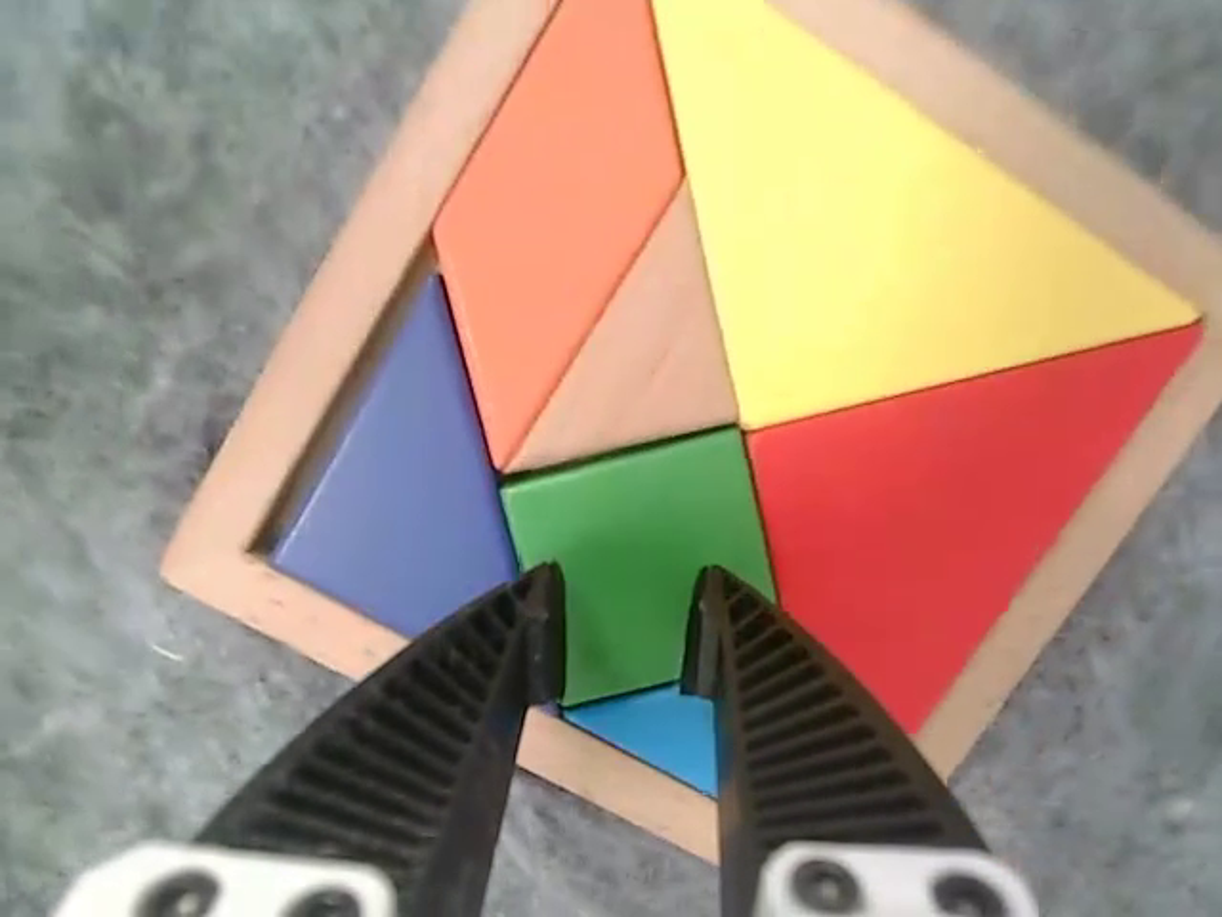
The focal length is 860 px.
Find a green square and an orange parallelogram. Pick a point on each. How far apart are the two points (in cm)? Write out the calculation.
Green square: at (631, 545), depth ≈ 12.8 cm
Orange parallelogram: at (564, 213), depth ≈ 12.0 cm
Offset across the image ≈ 4.8 cm
Depth offset = 12.8 − 12.0 = 0.8 cm
Straight-line distance = √(offset across the image² + depth offset²) = √(4.8² + 0.8²) = 4.9 cm
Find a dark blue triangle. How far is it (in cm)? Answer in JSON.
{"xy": [392, 497], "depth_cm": 12.9}
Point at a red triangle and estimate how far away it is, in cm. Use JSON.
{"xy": [936, 518], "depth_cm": 13.0}
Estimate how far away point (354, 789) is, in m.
0.085
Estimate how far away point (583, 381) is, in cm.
12.4
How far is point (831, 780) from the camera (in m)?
0.087
